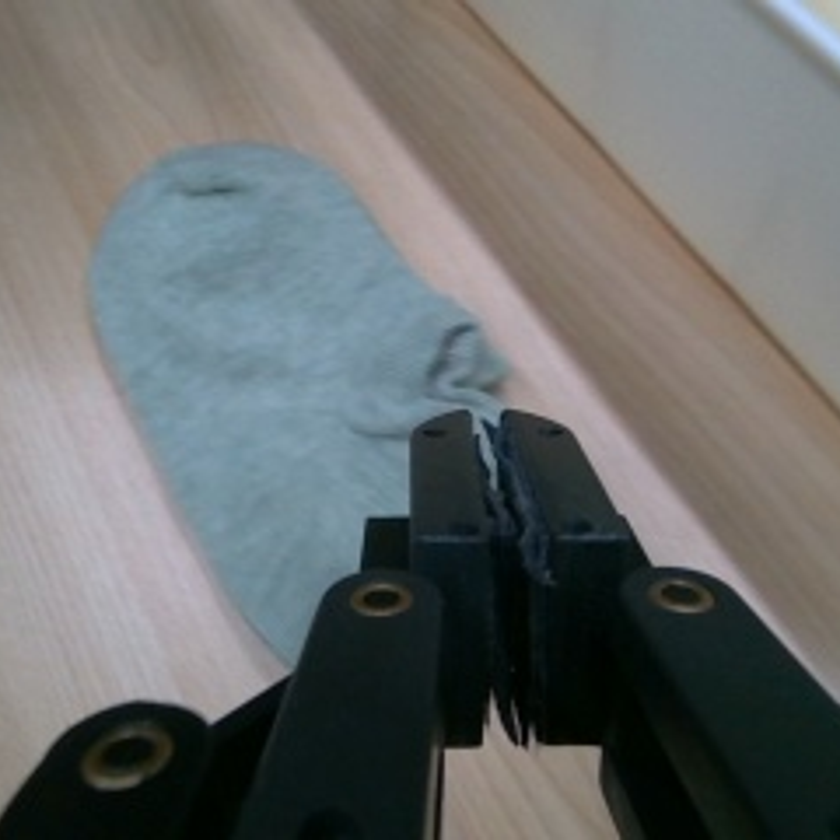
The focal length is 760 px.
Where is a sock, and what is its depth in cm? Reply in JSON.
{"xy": [285, 351], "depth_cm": 19.5}
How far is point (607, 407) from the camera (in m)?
0.18
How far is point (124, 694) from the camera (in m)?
0.17
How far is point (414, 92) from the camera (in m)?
0.22
